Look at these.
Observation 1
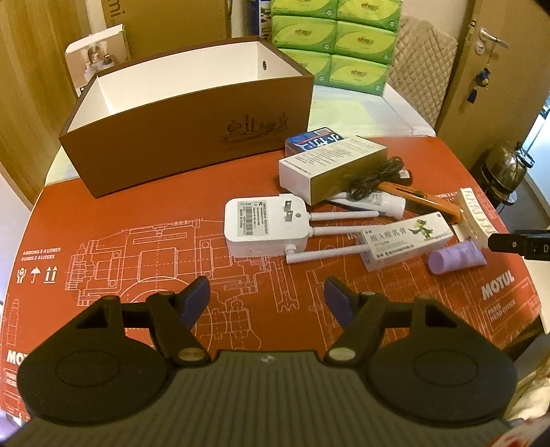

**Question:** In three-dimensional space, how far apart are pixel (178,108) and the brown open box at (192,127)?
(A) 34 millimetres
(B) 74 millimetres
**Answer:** (A)

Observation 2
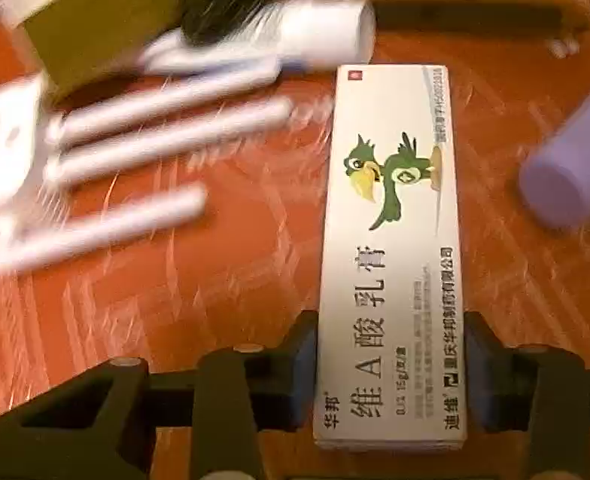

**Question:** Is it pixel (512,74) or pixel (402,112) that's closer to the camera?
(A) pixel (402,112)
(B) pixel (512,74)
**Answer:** (A)

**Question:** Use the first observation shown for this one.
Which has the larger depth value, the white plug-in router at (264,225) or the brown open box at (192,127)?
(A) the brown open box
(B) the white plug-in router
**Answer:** (A)

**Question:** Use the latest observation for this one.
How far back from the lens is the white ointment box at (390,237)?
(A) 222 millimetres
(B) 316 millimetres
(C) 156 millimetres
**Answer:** (C)

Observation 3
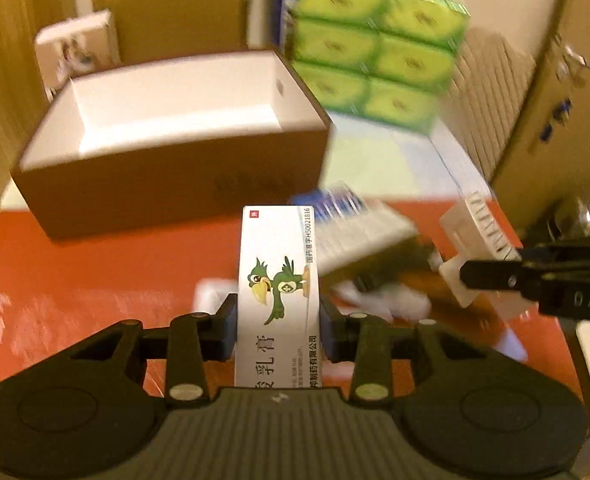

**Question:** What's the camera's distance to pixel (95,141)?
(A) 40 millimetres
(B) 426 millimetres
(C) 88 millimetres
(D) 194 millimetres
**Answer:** (B)

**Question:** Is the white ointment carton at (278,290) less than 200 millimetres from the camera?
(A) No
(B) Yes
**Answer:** (B)

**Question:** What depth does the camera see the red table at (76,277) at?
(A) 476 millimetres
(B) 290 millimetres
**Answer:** (B)

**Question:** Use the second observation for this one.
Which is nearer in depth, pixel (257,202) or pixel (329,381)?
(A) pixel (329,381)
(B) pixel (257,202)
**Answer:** (A)

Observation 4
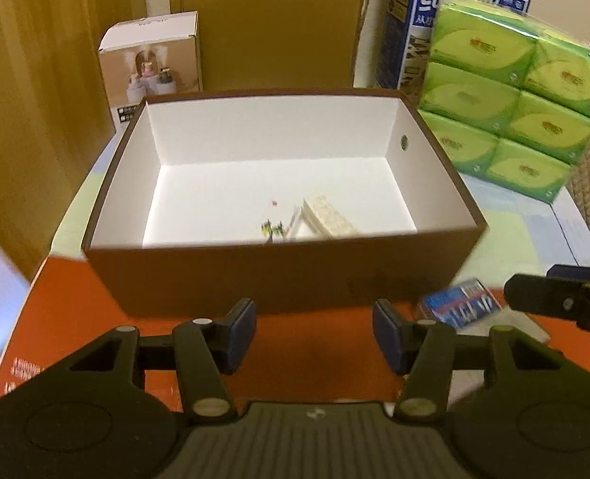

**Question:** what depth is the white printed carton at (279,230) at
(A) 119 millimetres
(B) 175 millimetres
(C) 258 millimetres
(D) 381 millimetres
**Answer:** (D)

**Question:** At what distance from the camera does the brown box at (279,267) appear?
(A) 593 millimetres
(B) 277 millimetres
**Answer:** (B)

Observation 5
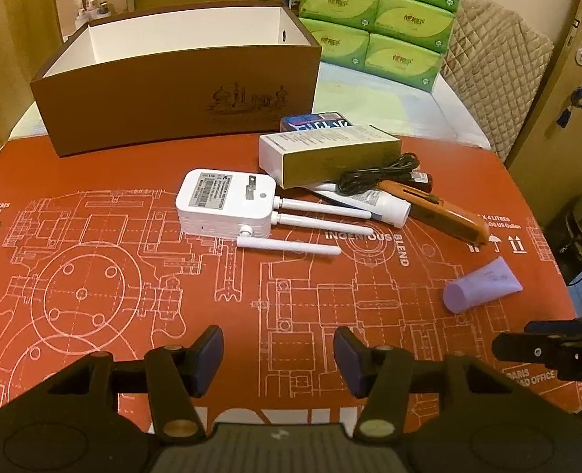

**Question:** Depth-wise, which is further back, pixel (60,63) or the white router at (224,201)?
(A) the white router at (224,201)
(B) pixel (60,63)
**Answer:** (B)

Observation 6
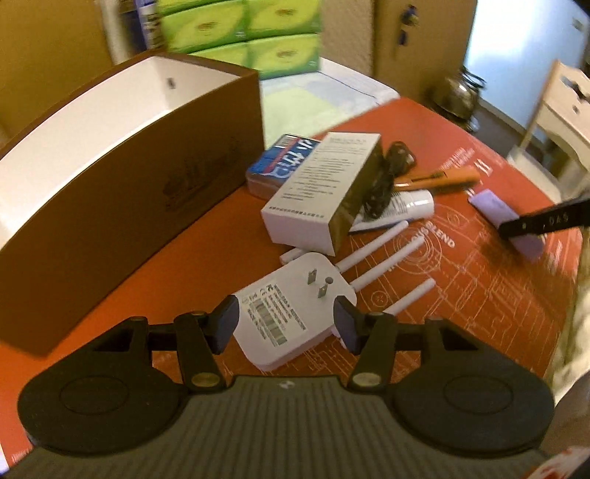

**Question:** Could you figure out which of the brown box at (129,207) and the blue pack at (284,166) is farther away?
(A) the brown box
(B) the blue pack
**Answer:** (B)

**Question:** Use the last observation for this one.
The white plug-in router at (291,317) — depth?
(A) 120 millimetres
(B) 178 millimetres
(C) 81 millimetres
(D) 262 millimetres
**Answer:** (B)

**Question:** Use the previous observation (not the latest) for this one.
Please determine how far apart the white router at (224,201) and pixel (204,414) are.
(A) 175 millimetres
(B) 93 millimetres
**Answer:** (A)

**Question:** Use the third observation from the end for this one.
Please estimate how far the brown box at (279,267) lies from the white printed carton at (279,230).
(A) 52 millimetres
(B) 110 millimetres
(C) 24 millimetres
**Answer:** (B)

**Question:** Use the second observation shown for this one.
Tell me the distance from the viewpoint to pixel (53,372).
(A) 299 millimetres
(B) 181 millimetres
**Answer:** (B)

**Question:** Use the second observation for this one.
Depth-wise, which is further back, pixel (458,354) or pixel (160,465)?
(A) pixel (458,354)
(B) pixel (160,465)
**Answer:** (B)

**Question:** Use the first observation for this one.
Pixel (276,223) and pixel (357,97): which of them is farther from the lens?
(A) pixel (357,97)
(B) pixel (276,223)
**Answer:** (A)

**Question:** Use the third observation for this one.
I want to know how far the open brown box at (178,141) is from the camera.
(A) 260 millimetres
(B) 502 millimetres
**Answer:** (A)

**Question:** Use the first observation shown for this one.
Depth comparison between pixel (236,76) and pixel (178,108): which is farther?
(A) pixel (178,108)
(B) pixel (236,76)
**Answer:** (B)

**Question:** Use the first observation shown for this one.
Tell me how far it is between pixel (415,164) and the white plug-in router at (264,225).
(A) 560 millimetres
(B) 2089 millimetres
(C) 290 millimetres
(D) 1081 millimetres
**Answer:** (C)

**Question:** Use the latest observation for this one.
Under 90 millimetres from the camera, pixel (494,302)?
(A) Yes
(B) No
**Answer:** (B)

